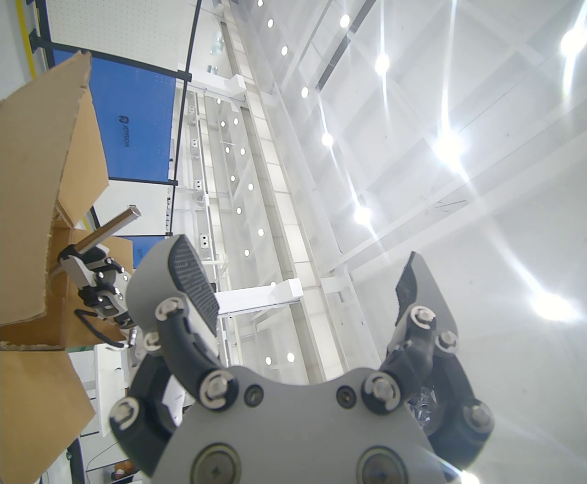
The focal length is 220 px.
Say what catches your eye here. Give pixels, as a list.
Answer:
- rod (110, 226)

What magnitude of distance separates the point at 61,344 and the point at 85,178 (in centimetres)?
29.2

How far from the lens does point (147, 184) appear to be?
9.221ft

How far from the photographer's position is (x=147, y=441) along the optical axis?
0.062m

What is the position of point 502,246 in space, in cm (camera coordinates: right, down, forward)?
(225.5, 5.6, 233.6)

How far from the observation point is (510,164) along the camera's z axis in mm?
2283

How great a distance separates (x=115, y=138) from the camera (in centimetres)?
217.4

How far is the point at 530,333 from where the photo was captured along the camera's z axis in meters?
2.170

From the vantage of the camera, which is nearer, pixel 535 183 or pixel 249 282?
pixel 535 183

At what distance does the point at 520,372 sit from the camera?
7.421ft

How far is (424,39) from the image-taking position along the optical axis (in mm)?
2553

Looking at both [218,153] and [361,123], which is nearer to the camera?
[361,123]

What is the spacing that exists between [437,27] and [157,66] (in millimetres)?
3129

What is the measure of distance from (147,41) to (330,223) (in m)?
3.760

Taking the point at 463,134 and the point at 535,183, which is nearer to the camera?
the point at 535,183

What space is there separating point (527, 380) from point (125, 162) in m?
5.239

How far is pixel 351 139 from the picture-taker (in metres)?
3.974

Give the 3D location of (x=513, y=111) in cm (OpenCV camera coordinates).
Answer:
(227.2, -139.2, 211.5)
